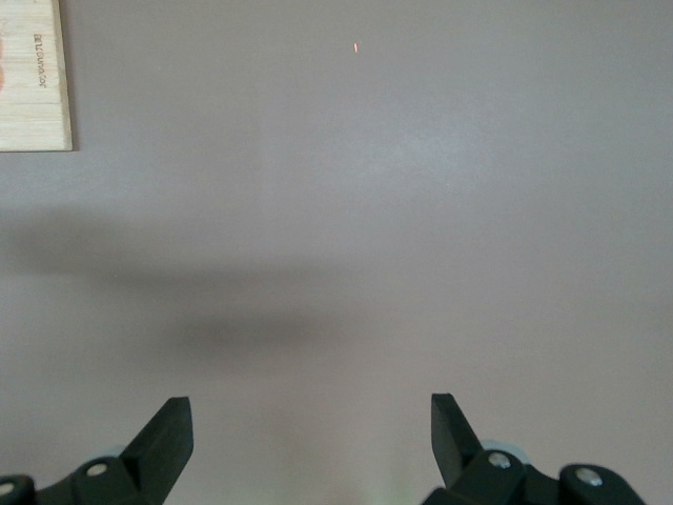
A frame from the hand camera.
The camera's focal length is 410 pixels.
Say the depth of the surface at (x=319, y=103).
Approximately 22.8 in.
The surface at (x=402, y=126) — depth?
Approximately 22.8 in.
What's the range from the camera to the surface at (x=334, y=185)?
Approximately 23.3 in.
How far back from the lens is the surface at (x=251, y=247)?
Approximately 23.9 in.
